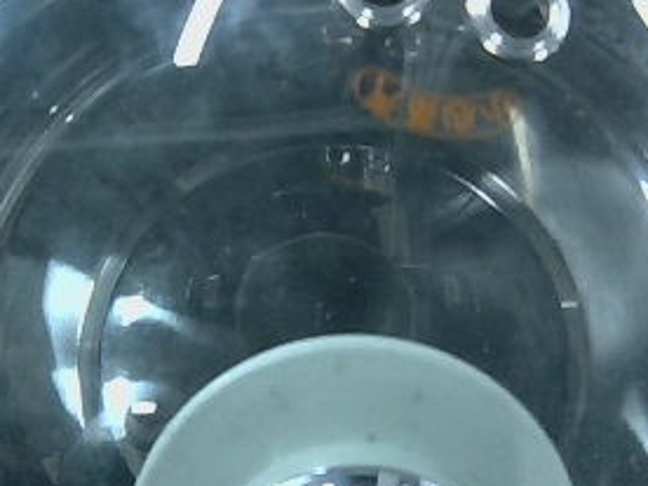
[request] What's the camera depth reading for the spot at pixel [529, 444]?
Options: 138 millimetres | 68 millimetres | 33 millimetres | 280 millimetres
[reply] 138 millimetres
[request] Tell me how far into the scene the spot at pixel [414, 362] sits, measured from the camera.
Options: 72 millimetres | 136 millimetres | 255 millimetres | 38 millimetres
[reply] 136 millimetres
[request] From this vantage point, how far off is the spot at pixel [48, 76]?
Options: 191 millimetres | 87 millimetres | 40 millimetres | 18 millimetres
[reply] 191 millimetres
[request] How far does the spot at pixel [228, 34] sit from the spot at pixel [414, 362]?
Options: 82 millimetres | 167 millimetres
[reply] 82 millimetres
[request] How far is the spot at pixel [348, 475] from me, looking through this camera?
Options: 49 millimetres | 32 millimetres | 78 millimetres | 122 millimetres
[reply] 122 millimetres
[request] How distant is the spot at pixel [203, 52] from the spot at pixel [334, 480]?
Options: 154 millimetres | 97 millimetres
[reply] 97 millimetres
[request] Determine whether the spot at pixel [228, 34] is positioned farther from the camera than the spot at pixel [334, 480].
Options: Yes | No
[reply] Yes
